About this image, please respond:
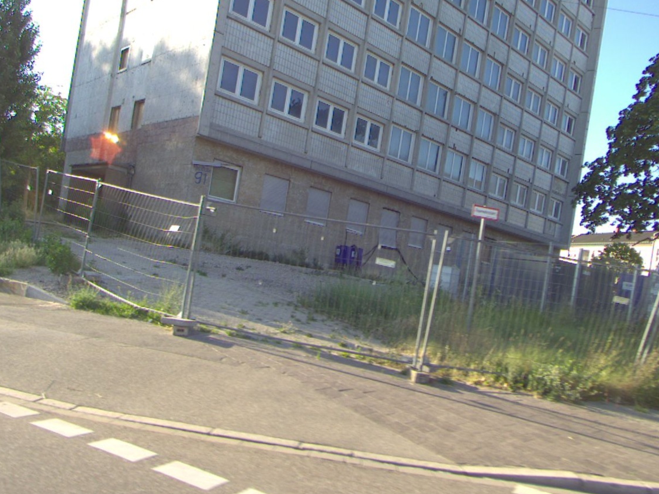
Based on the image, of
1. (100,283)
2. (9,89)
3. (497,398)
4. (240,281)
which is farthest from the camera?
(9,89)

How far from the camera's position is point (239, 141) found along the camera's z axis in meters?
20.8

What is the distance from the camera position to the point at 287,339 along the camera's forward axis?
934 centimetres

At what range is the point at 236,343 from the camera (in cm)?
839

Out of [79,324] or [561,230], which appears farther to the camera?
[561,230]

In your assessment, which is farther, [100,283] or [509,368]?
[100,283]

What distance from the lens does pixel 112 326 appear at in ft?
27.7

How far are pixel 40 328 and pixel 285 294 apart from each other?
22.3 ft

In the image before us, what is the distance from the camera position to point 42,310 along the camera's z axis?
30.0 ft

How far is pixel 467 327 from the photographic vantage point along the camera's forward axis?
33.8 feet

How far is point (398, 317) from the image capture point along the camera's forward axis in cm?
1150

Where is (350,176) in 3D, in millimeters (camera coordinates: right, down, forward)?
(876, -2876, 24603)

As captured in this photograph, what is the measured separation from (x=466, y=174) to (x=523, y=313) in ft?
64.1

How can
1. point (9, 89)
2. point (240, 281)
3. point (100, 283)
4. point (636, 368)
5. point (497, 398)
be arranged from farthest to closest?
point (9, 89) → point (240, 281) → point (100, 283) → point (636, 368) → point (497, 398)

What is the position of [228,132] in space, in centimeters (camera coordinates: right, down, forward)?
(-364, -398, 2097)

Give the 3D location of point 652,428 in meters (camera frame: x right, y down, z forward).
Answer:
(4.08, 2.20, 7.24)

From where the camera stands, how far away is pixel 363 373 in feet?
25.0

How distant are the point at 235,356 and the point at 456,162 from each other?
27314 millimetres

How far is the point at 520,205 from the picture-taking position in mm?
34986

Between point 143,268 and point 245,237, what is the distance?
769 cm

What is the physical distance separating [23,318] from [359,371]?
496 centimetres

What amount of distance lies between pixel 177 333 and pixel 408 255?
824 inches

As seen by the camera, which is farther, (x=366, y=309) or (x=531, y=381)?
(x=366, y=309)
